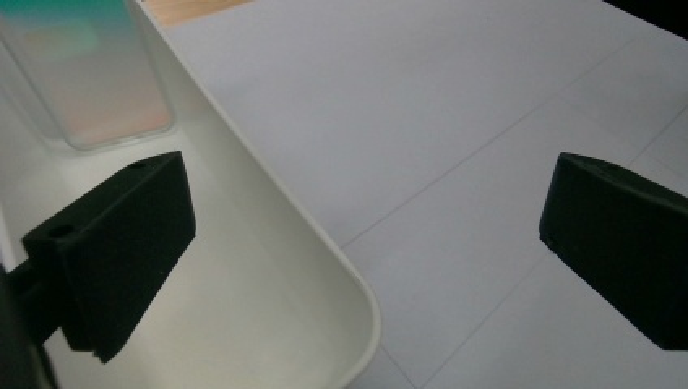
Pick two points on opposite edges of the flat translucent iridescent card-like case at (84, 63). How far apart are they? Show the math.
Actual span ~ 7.4 cm
Opposite edges: (31, 82), (144, 42)
Span in pixels = sqrt((144 - 31)**2 + (82 - 42)**2) = 120 px
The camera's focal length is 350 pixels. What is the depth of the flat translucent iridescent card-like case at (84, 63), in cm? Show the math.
Depth = focal length * actual span / span in pixels = 350 * 7.4 / 120 = 21.6 cm
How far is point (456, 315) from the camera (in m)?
0.219
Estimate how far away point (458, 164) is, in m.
0.289
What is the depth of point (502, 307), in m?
0.225
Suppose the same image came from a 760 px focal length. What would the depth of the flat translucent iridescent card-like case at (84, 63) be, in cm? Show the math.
Depth = focal length * actual span / span in pixels = 760 * 7.4 / 120 = 46.9 cm
